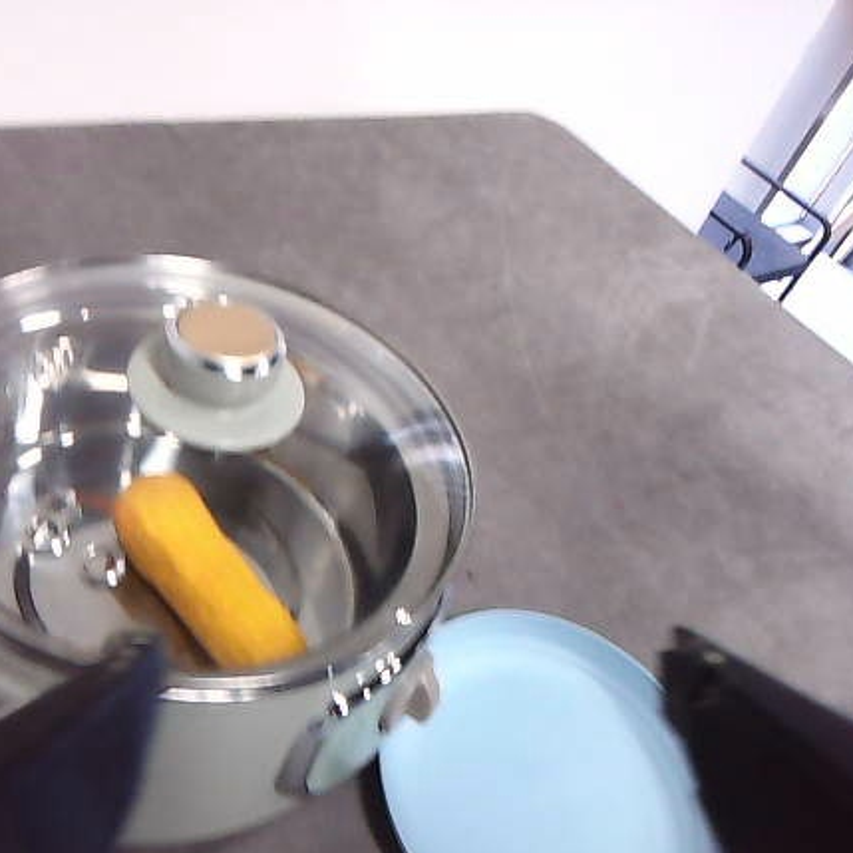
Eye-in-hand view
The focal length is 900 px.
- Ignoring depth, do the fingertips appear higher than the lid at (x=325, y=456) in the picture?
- No.
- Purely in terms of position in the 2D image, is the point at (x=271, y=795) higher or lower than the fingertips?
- The point at (x=271, y=795) is lower in the 2D image.
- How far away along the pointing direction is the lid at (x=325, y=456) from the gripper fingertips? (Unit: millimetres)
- Estimated 333 mm.
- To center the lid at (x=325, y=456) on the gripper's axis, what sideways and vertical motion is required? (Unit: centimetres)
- Go 4.8 cm to the left and 8.3 cm down.
